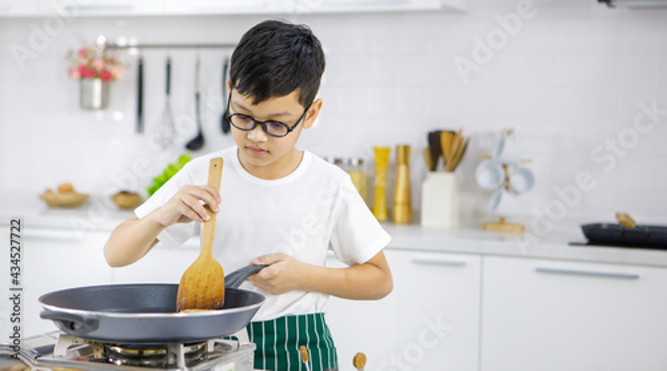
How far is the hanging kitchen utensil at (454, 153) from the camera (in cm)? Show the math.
Edge pixels: (462, 131), (448, 172)
Physical span ≈ 17.4 cm
Span in the image = √((462 - 448)² + (172 - 131)²) = 43 px
Focal length ≈ 810 px
Depth = focal length · physical span / span in the image = 810 · 17.4 / 43 = 327.8 cm
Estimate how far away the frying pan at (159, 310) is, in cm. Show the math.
Edge pixels: (39, 312), (256, 312)
Physical span ≈ 27.8 cm
Span in the image = 256 - 39 = 217 px
Depth = focal length · physical span / span in the image = 810 · 27.8 / 217 = 103.8 cm
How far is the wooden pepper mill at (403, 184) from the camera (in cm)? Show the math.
Edge pixels: (402, 144), (402, 224)
Physical span ≈ 32.7 cm
Span in the image = 224 - 144 = 80 px
Depth = focal length · physical span / span in the image = 810 · 32.7 / 80 = 331.1 cm
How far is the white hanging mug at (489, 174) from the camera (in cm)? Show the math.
Edge pixels: (489, 159), (489, 190)
Physical span ≈ 11.9 cm
Span in the image = 190 - 159 = 31 px
Depth = focal length · physical span / span in the image = 810 · 11.9 / 31 = 310.9 cm
